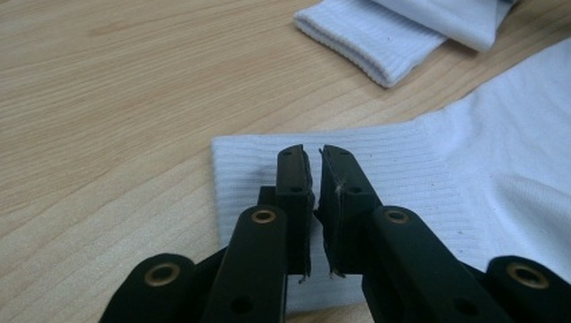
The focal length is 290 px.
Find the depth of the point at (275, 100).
148 millimeters
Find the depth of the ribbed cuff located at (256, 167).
125 millimeters
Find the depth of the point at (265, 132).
139 millimeters
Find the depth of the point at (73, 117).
139 millimeters
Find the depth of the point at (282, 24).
176 millimeters
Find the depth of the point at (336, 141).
134 millimeters
